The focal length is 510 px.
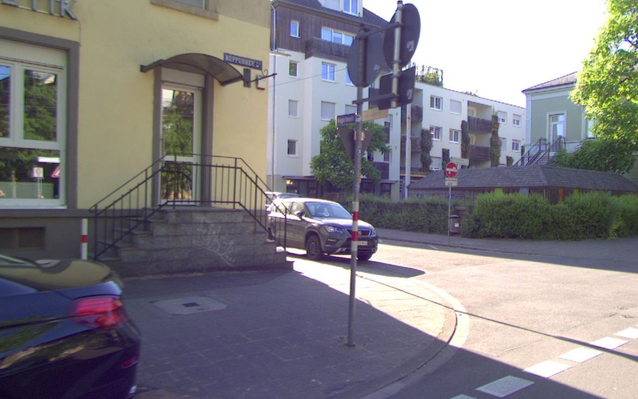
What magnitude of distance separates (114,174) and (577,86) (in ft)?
92.9

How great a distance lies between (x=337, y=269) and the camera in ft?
33.5

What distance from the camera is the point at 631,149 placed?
3289cm

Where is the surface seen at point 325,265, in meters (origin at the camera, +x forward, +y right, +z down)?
(10.82, 0.15, 1.35)

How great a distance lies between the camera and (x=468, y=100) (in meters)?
53.1

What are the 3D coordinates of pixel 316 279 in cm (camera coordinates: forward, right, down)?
(854, -4, 129)

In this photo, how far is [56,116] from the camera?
28.5 ft

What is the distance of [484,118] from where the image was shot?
52.9 m

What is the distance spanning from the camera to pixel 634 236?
19.7 metres

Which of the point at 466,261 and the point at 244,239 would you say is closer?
the point at 244,239

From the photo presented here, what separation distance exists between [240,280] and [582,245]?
14.0 metres

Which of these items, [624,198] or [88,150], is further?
[624,198]

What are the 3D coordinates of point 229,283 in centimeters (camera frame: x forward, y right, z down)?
(780, -134, 123)

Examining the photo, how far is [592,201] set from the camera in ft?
62.4

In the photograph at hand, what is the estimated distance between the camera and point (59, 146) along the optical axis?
881cm

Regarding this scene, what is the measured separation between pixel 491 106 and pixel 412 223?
3466 cm

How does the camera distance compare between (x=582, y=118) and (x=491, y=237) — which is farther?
(x=582, y=118)

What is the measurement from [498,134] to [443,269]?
46.3 meters

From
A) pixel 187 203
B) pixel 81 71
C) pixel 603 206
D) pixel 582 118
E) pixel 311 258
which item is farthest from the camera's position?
pixel 582 118

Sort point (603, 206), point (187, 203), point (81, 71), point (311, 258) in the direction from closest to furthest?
point (81, 71) < point (187, 203) < point (311, 258) < point (603, 206)

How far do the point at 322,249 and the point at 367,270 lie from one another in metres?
2.26

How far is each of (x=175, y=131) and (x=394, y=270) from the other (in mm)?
7183

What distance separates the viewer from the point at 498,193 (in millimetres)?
20279
